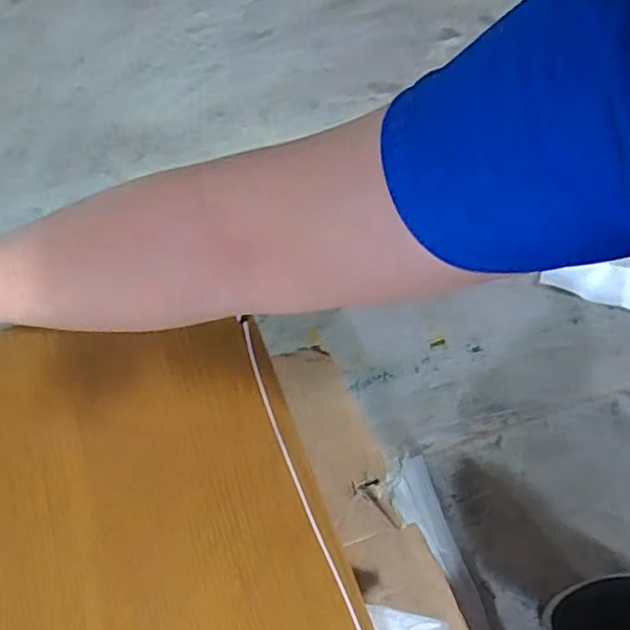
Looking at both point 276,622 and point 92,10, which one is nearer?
point 276,622

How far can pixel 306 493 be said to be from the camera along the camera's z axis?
0.38 metres

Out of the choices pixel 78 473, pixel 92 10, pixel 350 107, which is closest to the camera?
pixel 78 473

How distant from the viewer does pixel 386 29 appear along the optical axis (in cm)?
116.0

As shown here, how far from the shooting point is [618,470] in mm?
647

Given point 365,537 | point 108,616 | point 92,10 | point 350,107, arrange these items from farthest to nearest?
point 92,10 > point 350,107 > point 365,537 > point 108,616

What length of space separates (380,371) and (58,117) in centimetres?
68.7

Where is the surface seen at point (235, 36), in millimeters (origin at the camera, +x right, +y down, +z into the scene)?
(-142, -467, 1104)

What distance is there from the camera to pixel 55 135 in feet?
3.12

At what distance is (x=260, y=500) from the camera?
37.5cm

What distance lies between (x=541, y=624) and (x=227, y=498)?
378 mm

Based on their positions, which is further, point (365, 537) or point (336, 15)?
point (336, 15)

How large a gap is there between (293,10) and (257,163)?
0.99 m

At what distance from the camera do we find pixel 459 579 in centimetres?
56.3

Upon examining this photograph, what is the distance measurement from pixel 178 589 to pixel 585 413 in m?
0.54

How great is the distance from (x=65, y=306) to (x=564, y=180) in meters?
0.26

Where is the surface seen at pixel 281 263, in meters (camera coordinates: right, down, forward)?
(-0.016, -0.022, 0.285)

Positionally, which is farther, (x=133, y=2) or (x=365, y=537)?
(x=133, y=2)

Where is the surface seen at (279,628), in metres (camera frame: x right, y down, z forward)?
(-0.022, 0.196, 0.330)

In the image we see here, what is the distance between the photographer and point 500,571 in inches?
22.78

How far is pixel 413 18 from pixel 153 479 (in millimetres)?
1043

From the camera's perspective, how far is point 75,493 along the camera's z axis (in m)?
0.38

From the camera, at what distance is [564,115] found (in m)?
0.20
